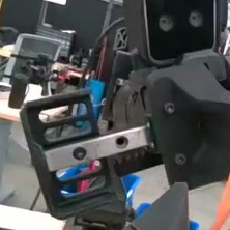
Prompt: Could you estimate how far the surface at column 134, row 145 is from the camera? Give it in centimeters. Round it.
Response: 16 cm

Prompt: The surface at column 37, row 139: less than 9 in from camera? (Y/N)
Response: Y

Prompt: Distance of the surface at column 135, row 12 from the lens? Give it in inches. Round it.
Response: 8 in

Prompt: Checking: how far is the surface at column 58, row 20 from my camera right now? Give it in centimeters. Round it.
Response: 450 cm

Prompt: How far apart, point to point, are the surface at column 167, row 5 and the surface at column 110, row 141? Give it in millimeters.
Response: 82 mm

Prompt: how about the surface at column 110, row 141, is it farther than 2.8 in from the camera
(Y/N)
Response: Y

